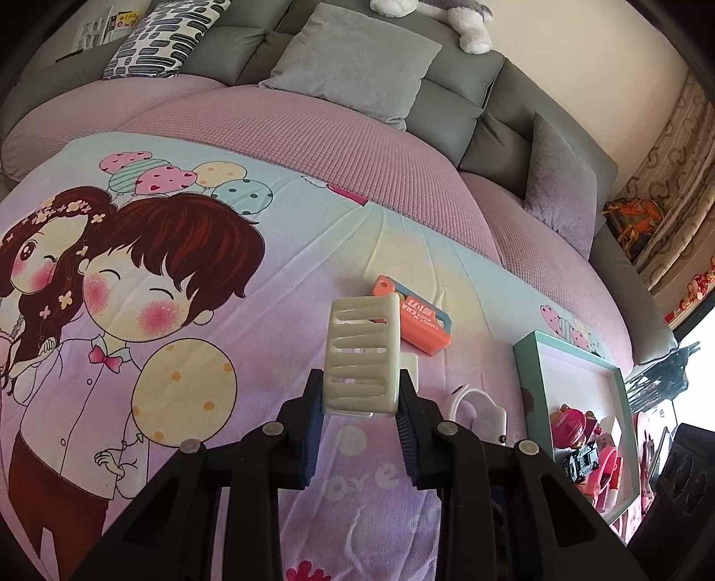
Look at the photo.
The cream slotted holder near 362,357 is how far from the camera in cm? Tell me briefly.
Answer: Depth: 10.4 cm.
Estimate the camera's range to pixel 500,98. [cm] Answer in a sentence.
Answer: I'd say 66.2 cm.
Tell me the distance between pixel 300,98 and the cream slotted holder near 362,357. [cm] Tell me briefly.
Answer: Somewhere around 65.5 cm.
How much more distant from the viewpoint is pixel 300,98 than pixel 400,258 in cm? Answer in a sentence.
Answer: It's 24.0 cm farther away.
